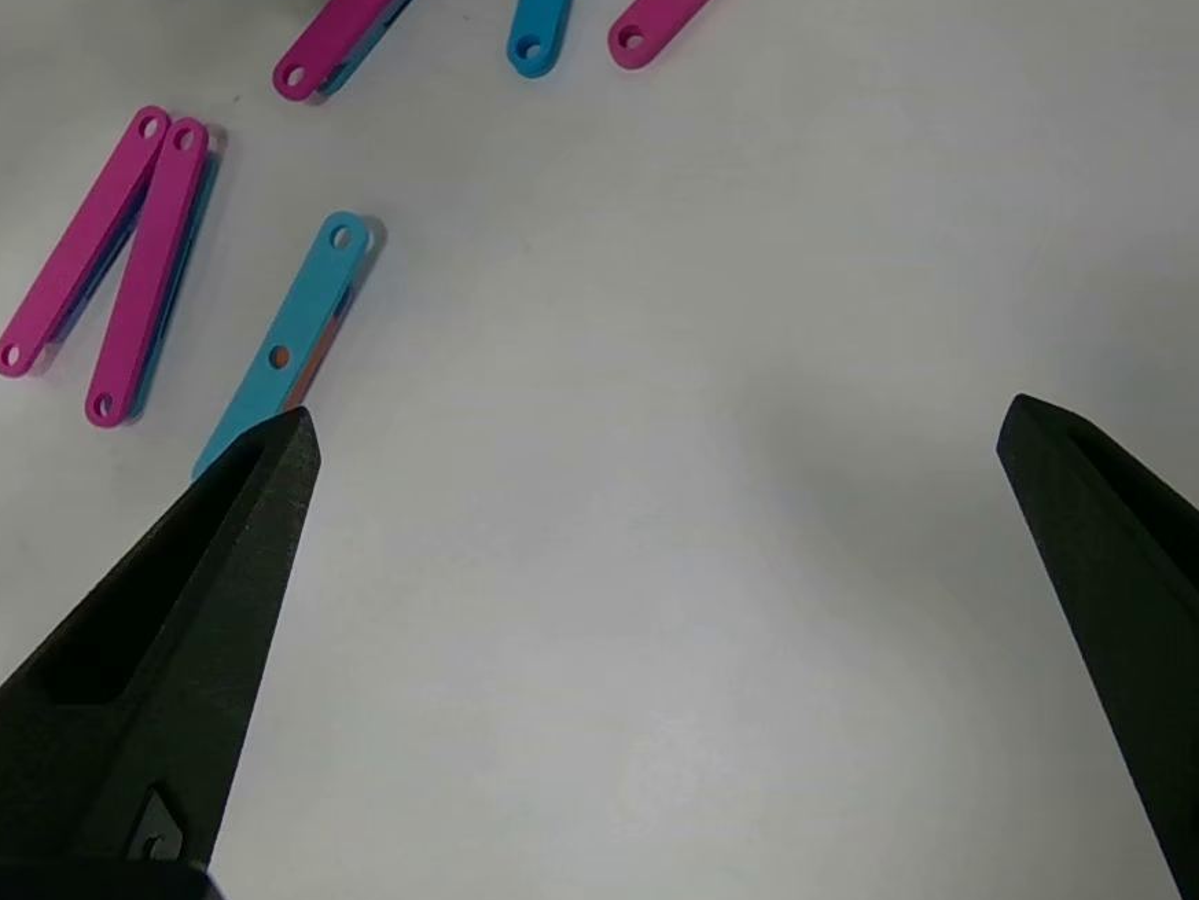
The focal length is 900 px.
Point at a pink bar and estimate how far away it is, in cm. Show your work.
Position in the image: (98, 221)
Endpoints: (5, 375), (164, 111)
Apparent size = sqrt((164 - 5)^2 + (375 - 111)^2) = 308 px
Actual size ≈ 12.8 cm
Distance = focal length * actual size / apparent size = 900 * 12.8 / 308 = 37.4 cm
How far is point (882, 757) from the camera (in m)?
0.262
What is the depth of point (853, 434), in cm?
27.8
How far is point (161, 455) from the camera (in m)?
0.355
